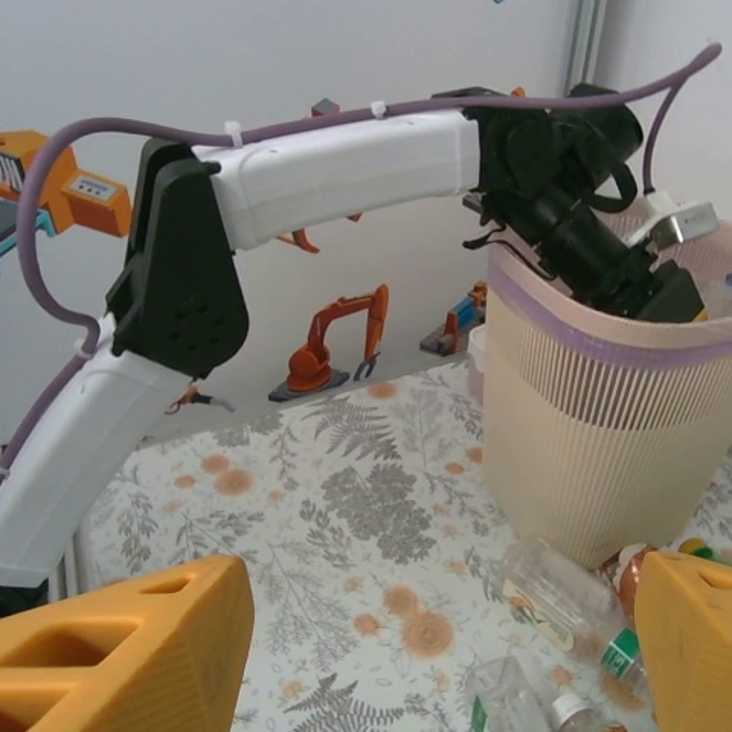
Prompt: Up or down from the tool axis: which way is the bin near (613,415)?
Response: down

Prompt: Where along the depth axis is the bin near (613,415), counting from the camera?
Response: ~47.3 cm

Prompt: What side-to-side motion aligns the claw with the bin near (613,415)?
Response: right by 13.6 cm

